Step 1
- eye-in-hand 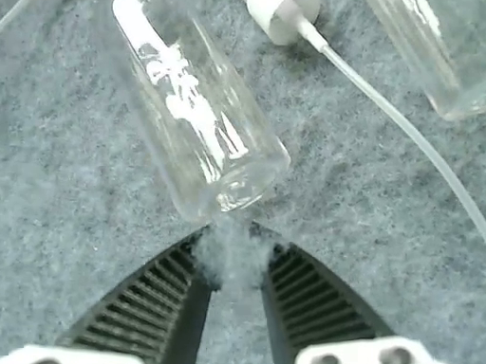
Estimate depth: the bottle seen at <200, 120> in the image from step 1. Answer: 5.7 inches
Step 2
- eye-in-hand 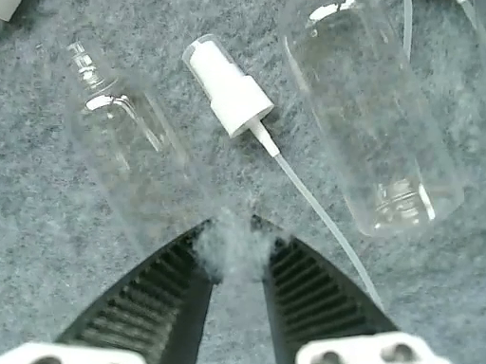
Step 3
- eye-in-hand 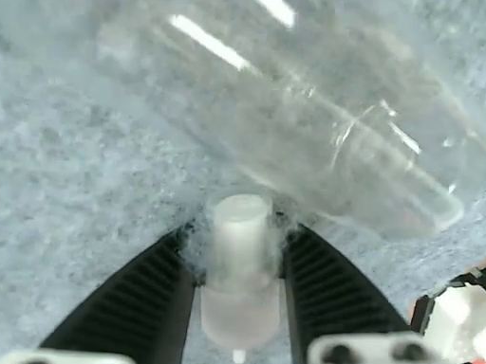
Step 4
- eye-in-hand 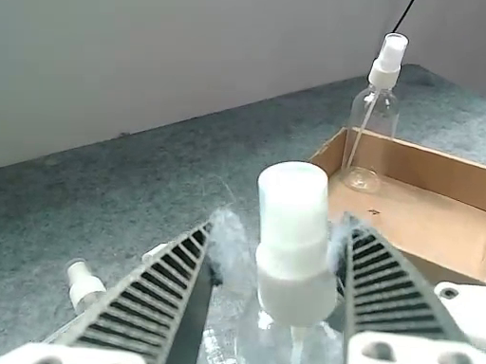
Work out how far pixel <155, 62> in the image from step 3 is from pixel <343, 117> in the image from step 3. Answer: 2.2 inches
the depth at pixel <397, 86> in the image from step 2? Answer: 7.4 inches
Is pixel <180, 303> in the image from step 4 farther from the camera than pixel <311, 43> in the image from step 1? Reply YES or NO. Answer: NO
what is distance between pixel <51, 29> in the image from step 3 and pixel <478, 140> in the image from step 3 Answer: 5.5 inches
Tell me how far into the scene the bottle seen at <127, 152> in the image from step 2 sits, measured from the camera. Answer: 8.2 inches
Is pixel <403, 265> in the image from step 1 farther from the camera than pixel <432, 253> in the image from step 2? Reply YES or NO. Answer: NO
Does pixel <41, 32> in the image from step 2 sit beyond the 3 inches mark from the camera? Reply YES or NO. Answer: YES
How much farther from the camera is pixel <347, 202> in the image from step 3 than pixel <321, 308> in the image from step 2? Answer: 2.0 inches
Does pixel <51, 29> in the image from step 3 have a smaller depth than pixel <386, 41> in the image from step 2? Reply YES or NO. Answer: YES
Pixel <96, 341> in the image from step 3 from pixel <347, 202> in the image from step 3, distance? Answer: 3.6 inches
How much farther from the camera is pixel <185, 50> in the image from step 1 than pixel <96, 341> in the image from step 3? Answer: 3.0 inches
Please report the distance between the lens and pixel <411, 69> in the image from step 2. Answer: 7.4 inches
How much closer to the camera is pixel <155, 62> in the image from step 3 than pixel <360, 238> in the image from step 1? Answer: 2.2 inches
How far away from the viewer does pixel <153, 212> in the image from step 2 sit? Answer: 8.3 inches
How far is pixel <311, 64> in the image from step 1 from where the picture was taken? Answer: 6.3 inches
